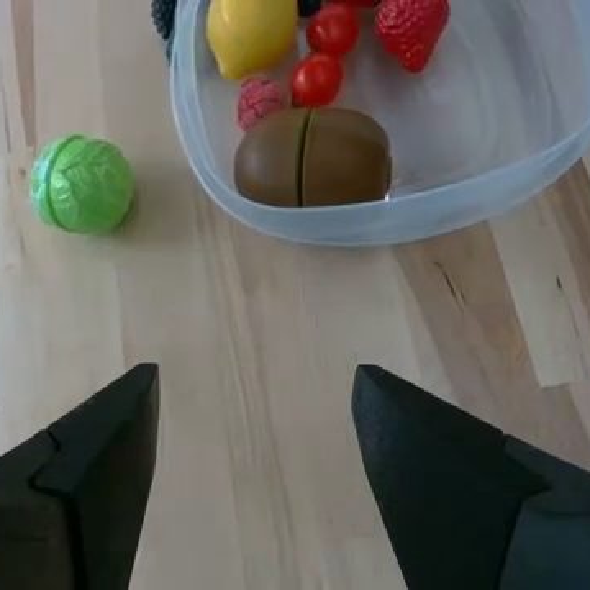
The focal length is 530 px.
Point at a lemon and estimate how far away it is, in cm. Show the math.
Location: (249, 33)
Edges: (207, 40), (292, 40)
Apparent span = 292 − 207 = 85 px
Physical span ≈ 4.0 cm
Depth = focal length × physical span ÷ apparent span = 530 × 4.0 ÷ 85 = 24.9 cm
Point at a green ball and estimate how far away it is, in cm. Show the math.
Location: (84, 182)
Edges: (30, 185), (133, 185)
Apparent span = 133 − 30 = 103 px
Physical span ≈ 4.9 cm
Depth = focal length × physical span ÷ apparent span = 530 × 4.9 ÷ 103 = 25.2 cm
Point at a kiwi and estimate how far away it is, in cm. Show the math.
Location: (313, 159)
Edges: (234, 160), (388, 155)
Apparent span = √((388 − 234)² + (160 − 155)²) = 154 px
Physical span ≈ 6.3 cm
Depth = focal length × physical span ÷ apparent span = 530 × 6.3 ÷ 154 = 21.7 cm
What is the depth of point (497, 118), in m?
0.244
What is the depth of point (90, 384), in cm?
26.2
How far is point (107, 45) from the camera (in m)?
0.317
